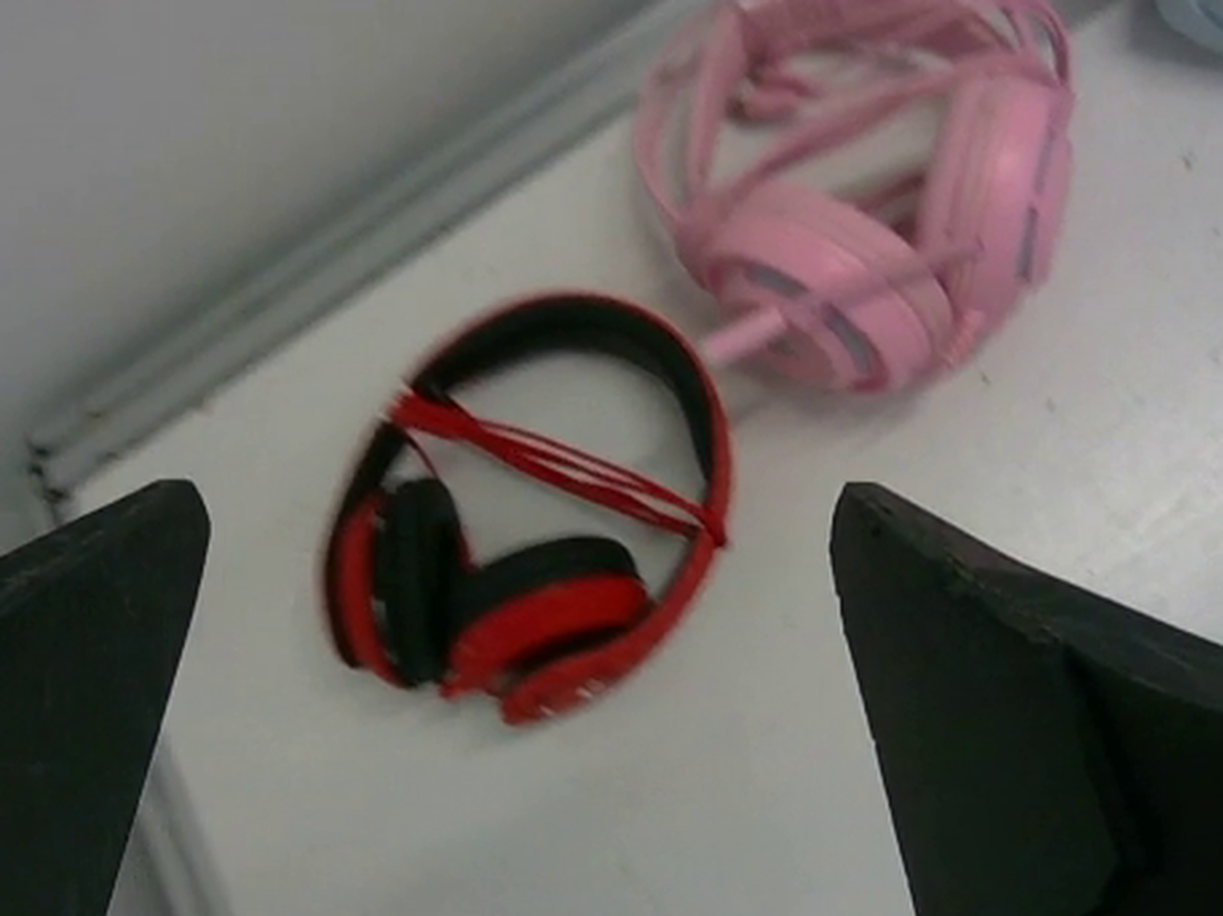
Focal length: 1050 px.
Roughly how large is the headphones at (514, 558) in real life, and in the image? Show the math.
Actual span ≈ 18.5 cm
Opposite edges: (453, 697), (627, 305)
Span in the image = √((627 - 453)² + (697 - 305)²) = 429 px
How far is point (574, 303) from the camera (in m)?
0.48
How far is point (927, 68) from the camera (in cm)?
46.5
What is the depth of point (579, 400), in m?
0.51
